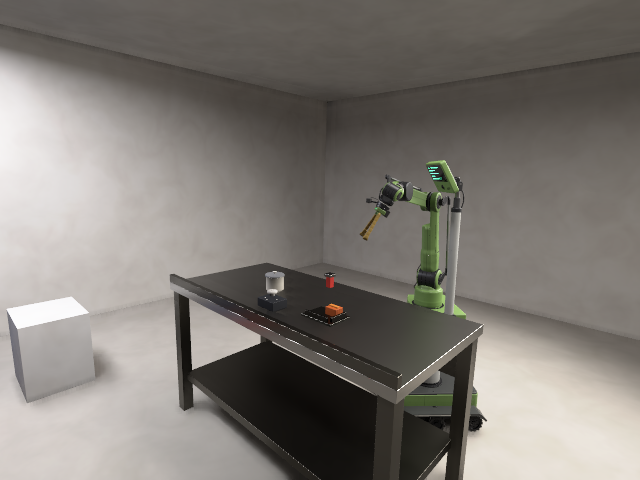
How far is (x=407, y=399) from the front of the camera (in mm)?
2338

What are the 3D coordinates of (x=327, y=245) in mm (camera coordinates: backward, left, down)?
(-6634, -137, 100)

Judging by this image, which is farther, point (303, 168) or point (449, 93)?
point (303, 168)

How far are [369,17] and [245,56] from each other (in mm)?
1605

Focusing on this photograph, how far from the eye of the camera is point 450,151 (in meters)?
4.881

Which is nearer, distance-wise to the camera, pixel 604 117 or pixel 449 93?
pixel 604 117

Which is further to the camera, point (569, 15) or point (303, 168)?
point (303, 168)

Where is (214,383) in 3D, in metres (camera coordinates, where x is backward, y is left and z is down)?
(-2.337, 0.679, 0.923)

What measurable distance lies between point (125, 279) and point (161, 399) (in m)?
2.131

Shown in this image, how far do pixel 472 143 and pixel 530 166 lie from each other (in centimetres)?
75.8

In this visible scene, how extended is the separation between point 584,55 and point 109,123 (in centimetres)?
497.6

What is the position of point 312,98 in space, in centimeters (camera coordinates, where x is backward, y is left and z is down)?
(-600.8, 12.4, -234.1)

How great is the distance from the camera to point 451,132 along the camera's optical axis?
484.3 cm

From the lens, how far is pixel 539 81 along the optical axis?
13.438 ft

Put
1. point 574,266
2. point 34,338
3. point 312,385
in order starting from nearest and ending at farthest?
1. point 312,385
2. point 34,338
3. point 574,266

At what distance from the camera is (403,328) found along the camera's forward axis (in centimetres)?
172.0

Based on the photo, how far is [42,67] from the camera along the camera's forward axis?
3.448 m

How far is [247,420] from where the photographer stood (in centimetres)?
199.5

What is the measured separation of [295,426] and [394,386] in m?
0.975

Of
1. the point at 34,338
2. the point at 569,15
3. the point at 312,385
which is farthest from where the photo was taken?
the point at 569,15

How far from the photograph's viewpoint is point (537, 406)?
2618 millimetres

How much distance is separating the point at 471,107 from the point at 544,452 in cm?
389.3

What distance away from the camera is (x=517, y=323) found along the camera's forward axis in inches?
162.11
